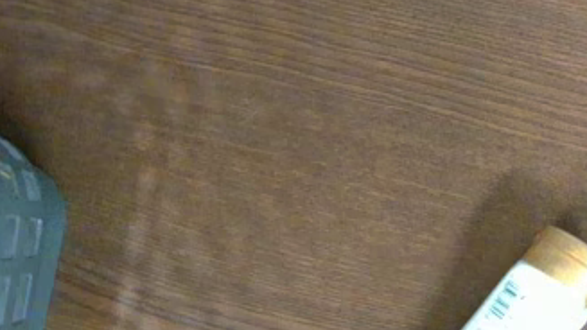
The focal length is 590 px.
I need to know: is the spot at (26,321) over 19 centimetres from the camera?
A) No B) Yes
B
Is the spot at (307,155) more than 66 centimetres from where the picture was taken?
A) Yes B) No
B
I need to know if the spot at (516,65) is closer than 20 centimetres to the camera.
A) No B) Yes
A
Between the spot at (349,160) and the spot at (94,11), what's the distance?
A) 75.5 centimetres B) 19.4 centimetres C) 38.3 centimetres
B
